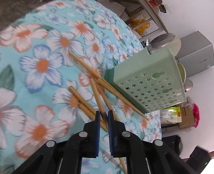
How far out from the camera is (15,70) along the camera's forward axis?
87 millimetres

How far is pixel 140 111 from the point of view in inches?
10.56

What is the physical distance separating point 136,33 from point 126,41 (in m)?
1.493

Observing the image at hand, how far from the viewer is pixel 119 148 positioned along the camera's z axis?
67 millimetres

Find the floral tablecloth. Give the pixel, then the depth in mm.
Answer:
(17,77), 88 mm

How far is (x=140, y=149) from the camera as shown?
60 mm

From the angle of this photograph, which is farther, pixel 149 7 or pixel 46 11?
pixel 149 7

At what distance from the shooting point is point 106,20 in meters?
0.286

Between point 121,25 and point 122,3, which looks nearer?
point 121,25

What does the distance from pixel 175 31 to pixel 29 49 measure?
251.1cm

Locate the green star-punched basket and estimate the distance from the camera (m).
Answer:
(151,83), 0.191 m

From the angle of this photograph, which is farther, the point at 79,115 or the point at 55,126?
the point at 79,115

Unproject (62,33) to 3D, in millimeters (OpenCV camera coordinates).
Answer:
(-73, -90, 147)

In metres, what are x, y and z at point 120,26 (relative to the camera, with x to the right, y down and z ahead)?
(0.052, -0.231, 0.350)

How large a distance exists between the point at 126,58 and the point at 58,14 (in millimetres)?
224

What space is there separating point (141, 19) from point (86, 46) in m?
1.960

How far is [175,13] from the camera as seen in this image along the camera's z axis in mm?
1378

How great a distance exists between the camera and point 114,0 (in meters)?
1.284

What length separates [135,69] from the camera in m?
0.175
